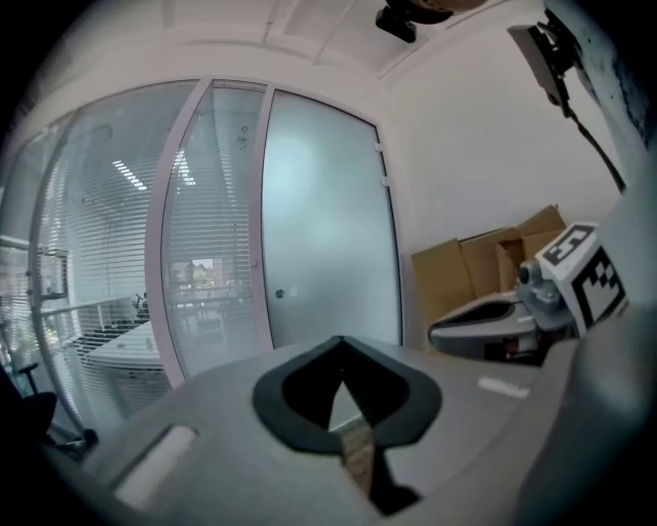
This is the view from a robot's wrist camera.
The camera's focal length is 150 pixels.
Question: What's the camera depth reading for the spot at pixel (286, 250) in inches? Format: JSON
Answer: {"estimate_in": 25.9}

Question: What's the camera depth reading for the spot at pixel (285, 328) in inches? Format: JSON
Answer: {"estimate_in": 24.5}

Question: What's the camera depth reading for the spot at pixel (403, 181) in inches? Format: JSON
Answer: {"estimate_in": 42.2}

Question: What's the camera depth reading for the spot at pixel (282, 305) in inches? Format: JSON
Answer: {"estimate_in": 24.7}

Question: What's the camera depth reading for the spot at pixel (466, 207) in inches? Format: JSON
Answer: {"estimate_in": 29.0}

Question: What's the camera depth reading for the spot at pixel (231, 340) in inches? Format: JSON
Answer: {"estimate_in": 19.7}

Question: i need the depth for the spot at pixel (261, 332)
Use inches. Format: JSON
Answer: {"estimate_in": 22.0}

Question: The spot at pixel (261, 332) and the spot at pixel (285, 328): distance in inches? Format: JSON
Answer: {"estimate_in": 4.2}

